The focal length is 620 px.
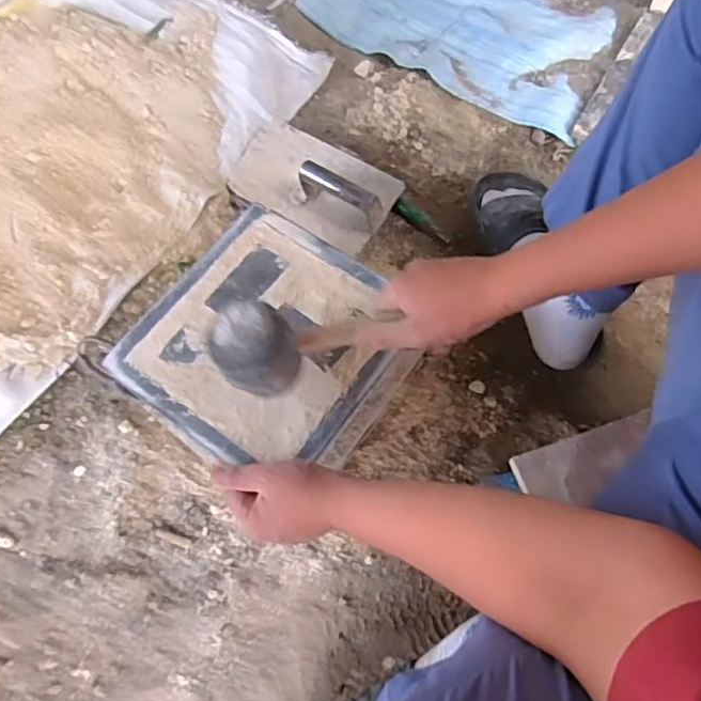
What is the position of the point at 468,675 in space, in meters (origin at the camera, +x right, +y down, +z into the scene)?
(0.057, 0.156, 0.300)

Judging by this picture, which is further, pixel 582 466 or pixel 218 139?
pixel 218 139

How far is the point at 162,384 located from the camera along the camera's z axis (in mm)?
632

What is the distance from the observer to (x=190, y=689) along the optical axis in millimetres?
650

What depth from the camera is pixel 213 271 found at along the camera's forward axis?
26.48 inches

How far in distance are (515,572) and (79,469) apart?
0.544m

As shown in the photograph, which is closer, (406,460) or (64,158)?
(406,460)

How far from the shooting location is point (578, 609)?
0.306m

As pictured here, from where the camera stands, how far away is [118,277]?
80.4 centimetres

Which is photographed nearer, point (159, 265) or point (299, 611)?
point (299, 611)

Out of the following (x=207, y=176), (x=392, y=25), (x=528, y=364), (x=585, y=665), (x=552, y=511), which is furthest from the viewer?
(x=392, y=25)

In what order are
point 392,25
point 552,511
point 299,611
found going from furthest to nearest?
point 392,25, point 299,611, point 552,511

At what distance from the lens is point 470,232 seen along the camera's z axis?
79.3 centimetres

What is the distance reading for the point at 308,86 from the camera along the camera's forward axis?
920 millimetres

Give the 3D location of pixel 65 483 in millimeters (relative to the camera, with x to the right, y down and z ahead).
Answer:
(-317, 148, 723)

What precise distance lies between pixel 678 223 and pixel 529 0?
715mm

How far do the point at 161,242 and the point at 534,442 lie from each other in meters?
0.535

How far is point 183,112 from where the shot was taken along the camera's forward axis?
89.4cm

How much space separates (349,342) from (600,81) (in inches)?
24.93

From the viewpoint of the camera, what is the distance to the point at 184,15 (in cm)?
95.8

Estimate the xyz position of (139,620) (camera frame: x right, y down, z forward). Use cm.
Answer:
(-21.7, 27.9, 67.2)

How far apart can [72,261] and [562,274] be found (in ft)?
2.095

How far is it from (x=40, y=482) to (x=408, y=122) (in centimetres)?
66.5
